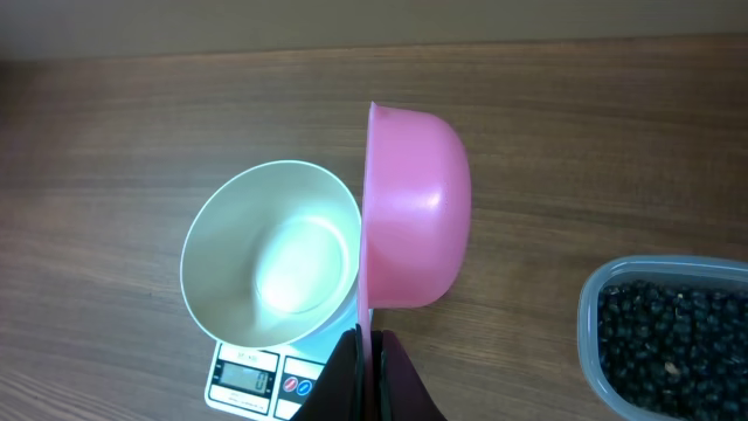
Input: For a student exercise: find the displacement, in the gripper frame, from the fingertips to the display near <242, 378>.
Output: Left by 0.125 metres, down by 0.229 metres, forward by 0.192 metres.
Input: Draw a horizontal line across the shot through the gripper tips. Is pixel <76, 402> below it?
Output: Yes.
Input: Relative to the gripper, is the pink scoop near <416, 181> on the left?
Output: No.
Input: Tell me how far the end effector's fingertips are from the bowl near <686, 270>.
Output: Approx. 0.290 metres.
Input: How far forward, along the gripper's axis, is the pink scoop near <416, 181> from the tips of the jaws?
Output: Approx. 0.013 metres.
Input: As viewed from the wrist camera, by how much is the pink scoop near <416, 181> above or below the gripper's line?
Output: Up by 0.040 metres.
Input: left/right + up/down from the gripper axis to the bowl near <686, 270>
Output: Right by 0.229 metres, down by 0.082 metres.
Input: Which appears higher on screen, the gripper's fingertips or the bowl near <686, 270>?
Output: The bowl near <686, 270>.
